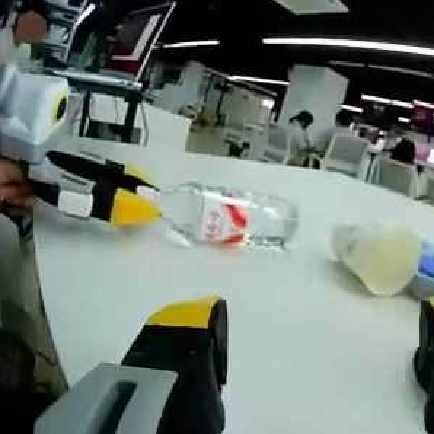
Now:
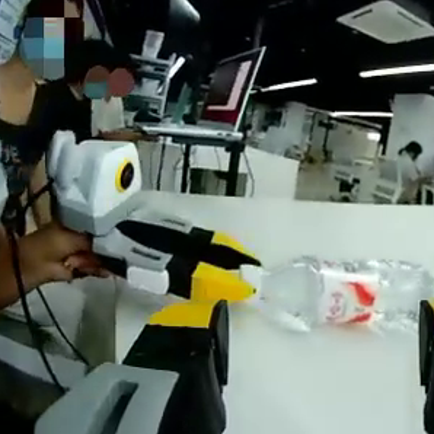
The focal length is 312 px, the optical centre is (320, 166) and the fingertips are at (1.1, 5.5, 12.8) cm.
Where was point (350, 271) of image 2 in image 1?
[226, 195]
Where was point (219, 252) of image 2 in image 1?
[131, 181]
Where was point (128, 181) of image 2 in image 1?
[61, 114]
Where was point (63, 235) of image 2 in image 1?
out of view
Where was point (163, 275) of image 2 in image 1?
[89, 199]
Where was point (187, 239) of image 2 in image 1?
[104, 169]
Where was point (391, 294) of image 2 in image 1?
[260, 220]
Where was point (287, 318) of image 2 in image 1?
[171, 233]
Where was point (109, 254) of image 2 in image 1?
[44, 179]
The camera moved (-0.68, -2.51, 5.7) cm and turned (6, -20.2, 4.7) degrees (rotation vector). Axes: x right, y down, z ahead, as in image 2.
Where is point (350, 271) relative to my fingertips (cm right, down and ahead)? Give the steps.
In image 1: (226, 195)
Lens distortion: too large to triangulate
Estimated depth ~ 25.9 cm
Right of the camera ~ 2.6 cm
Down from the camera ~ 9.1 cm
From the fingertips = (right, down, depth) - fingertips = (2.6, 9.1, 25.9) - (1.1, 5.5, 12.8) = (1.5, 3.6, 13.1) cm
Between the fingers? no
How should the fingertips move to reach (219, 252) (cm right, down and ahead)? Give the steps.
In image 1: (131, 181)
Lens distortion: too large to triangulate
Estimated depth ~ 26.3 cm
Right of the camera ~ -9.2 cm
Down from the camera ~ 7.8 cm
From the fingertips = (right, down, depth) - fingertips = (-9.2, 7.8, 26.3) - (1.1, 5.5, 12.8) = (-10.3, 2.3, 13.5) cm
Between the fingers? no
